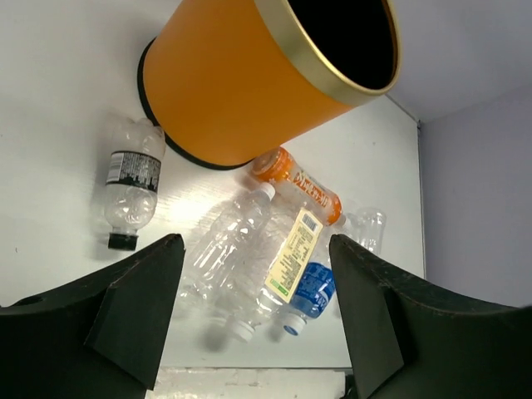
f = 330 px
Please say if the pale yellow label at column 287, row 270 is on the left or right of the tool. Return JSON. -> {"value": "right"}
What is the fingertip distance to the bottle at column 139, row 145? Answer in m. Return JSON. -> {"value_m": 0.285}
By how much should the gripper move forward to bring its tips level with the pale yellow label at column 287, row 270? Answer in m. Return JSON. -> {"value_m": 0.130}
